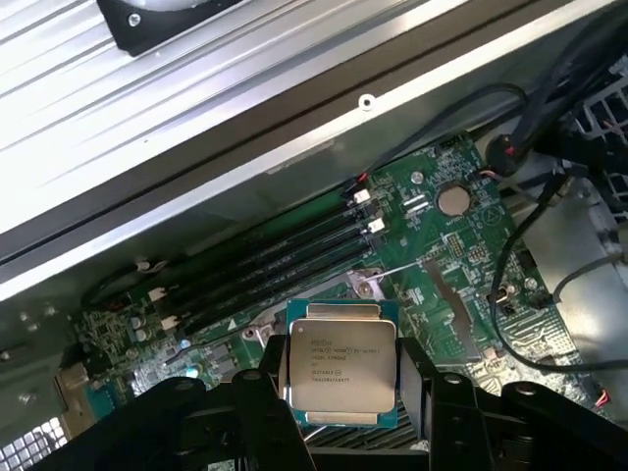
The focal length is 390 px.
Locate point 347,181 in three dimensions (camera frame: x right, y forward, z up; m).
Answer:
(0.022, 0.250, 0.038)

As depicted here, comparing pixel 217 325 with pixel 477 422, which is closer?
pixel 477 422

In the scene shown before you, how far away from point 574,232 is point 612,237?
25mm

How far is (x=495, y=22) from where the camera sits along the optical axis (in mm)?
109

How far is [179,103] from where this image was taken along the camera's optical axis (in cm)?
29.4

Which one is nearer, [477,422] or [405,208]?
[477,422]

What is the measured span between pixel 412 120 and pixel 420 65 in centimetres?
7.6

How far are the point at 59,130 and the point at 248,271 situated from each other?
193mm

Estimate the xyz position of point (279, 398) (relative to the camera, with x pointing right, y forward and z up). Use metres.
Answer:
(-0.008, 0.092, -0.038)

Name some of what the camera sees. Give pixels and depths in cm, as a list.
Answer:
- cpu [342,360]: 13.8 cm

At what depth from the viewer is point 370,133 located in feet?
0.562

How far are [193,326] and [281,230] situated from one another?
0.290ft

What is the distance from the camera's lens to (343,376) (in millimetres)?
137

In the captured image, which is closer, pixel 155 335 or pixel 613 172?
pixel 613 172

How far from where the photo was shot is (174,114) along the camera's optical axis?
29.4 centimetres

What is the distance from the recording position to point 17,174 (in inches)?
11.80

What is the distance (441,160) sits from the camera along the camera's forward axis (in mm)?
259

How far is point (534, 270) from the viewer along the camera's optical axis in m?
0.252
